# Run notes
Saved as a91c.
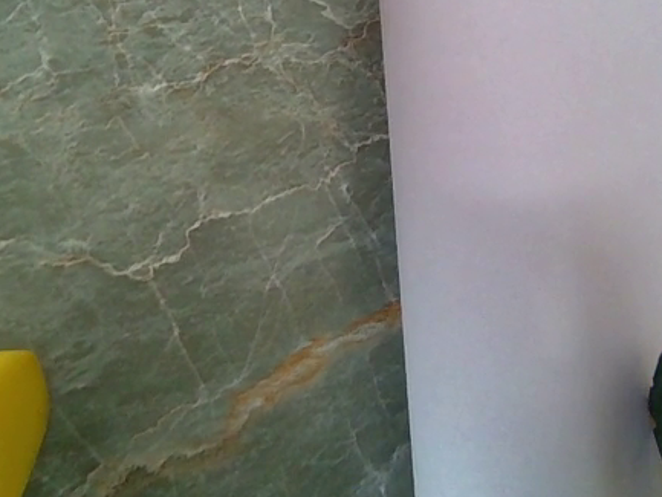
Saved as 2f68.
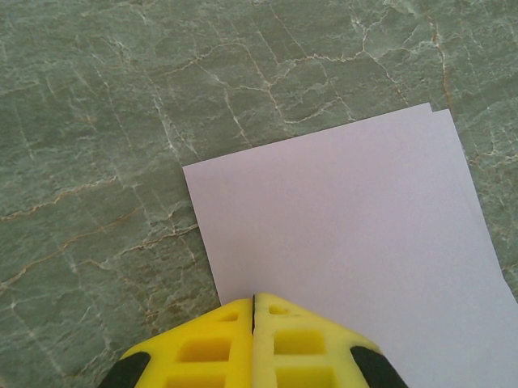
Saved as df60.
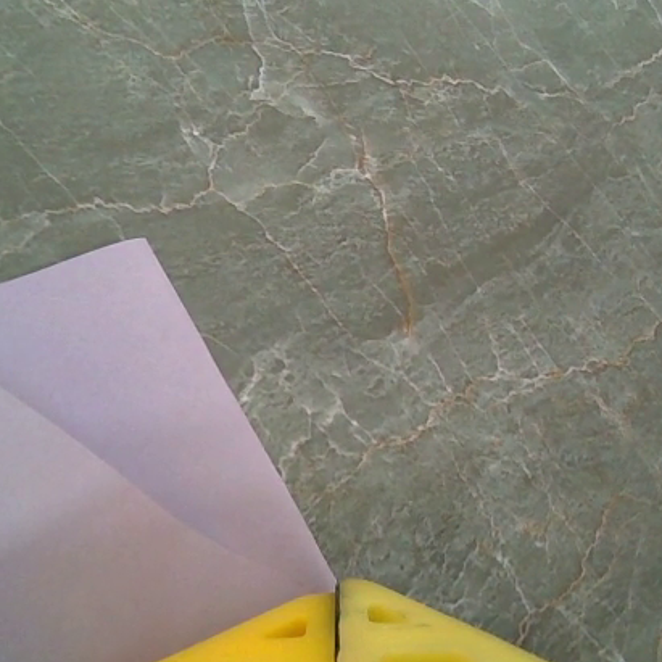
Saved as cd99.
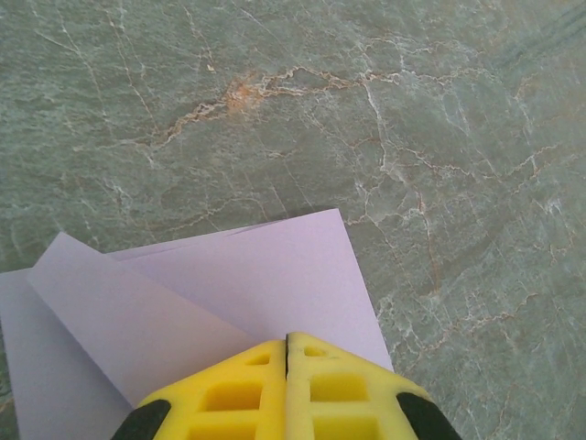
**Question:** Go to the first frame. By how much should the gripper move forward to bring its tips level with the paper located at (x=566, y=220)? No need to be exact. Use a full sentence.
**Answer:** Along the gripper's pointing direction, the paper located at (x=566, y=220) lies ahead of the fingertips by 14 mm.

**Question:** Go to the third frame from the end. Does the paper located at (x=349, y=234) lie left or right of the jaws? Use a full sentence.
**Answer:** Relative to the end effector, the paper located at (x=349, y=234) falls on the right.

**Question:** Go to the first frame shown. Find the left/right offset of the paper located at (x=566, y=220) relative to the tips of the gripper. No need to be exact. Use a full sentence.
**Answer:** Centering the tool tip on the paper located at (x=566, y=220) calls for a sideways translation of 34 mm right.

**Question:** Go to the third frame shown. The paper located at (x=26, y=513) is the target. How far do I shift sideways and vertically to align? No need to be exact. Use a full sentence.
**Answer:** Lining the jaws up with the paper located at (x=26, y=513) requires a translation of 43 mm left and 21 mm up.

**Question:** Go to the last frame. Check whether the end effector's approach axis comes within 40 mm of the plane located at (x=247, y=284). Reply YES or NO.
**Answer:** YES

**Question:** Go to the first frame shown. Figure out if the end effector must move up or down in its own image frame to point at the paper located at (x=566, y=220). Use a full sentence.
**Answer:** For pointing at the paper located at (x=566, y=220), the required shift in the wrist image is up.

